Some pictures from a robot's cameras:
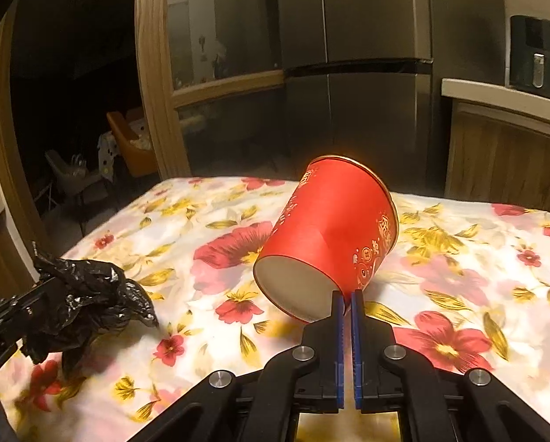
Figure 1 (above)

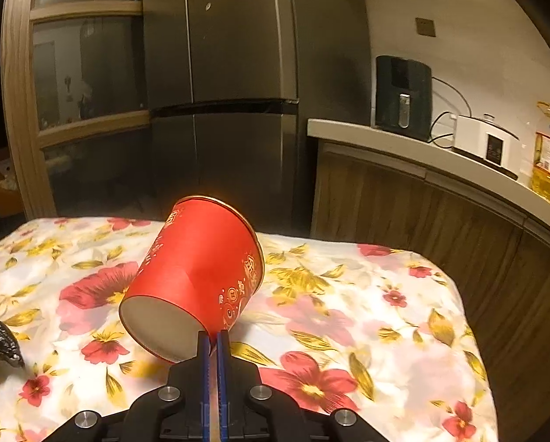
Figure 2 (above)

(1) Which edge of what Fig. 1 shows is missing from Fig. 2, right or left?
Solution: Left.
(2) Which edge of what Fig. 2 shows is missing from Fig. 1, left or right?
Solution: Right.
